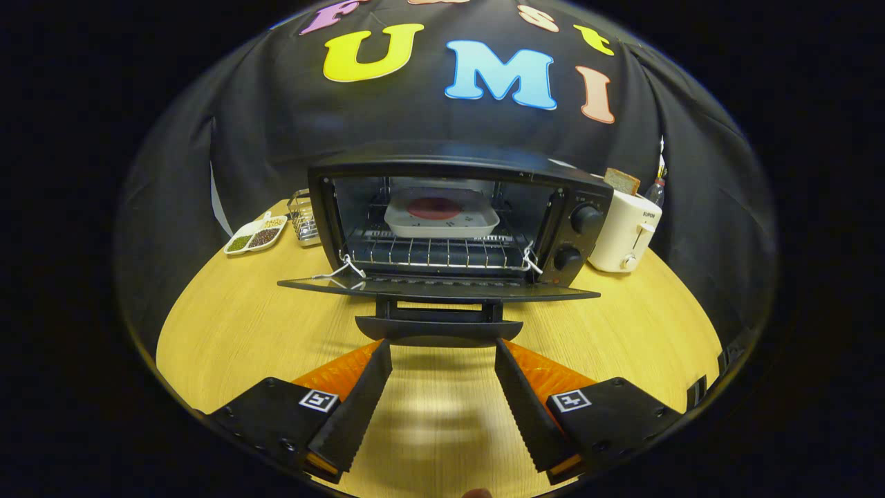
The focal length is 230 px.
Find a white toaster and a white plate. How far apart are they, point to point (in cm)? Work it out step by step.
White toaster: at (634, 213), depth ≈ 26.7 cm
White plate: at (474, 222), depth ≈ 28.1 cm
Offset across the image ≈ 26.8 cm
Depth offset = 28.1 - 26.7 = 1.4 cm
Straight-line distance = sqrt(offset across the image^2 + depth offset^2) = sqrt(26.8^2 + 1.4^2) = 26.8 cm
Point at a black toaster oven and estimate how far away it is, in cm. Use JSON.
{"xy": [450, 263], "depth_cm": 25.7}
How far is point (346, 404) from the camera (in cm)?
6.7
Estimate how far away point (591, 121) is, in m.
0.518
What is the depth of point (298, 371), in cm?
17.3
